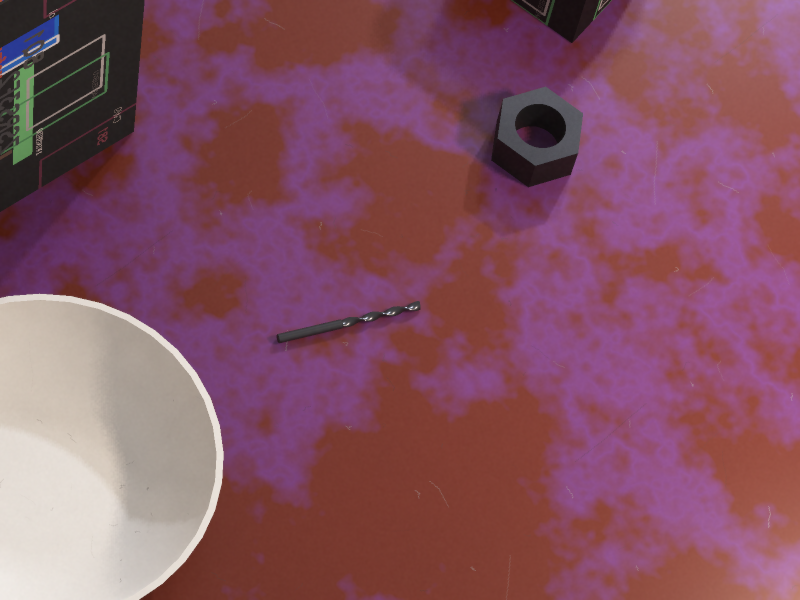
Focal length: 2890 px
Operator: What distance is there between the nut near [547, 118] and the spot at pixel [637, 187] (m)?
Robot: 0.05 metres
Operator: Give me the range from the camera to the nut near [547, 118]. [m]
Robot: 1.37 metres
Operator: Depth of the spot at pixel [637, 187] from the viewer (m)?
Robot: 1.37 metres
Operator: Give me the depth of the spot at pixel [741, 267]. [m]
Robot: 1.36 metres
